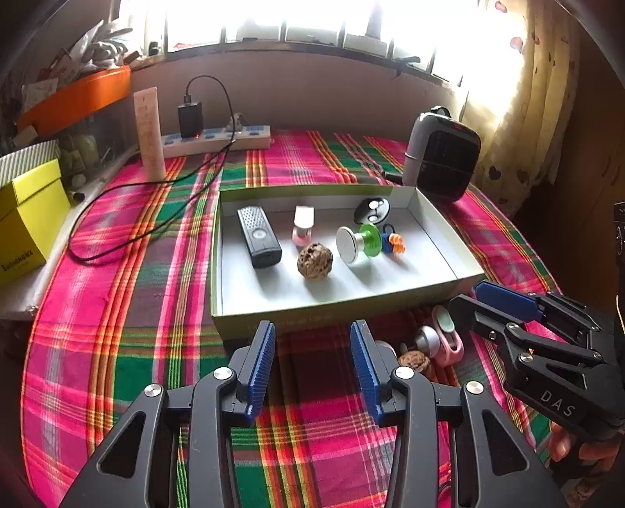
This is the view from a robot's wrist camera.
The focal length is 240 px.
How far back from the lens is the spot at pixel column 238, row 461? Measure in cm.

10.7

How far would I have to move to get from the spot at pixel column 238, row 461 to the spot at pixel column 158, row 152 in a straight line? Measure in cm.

37.1

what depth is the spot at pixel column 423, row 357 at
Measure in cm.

14.9

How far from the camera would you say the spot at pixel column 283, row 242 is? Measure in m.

0.232

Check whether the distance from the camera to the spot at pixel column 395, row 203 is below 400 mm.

Yep

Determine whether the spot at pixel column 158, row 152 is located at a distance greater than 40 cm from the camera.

Nope

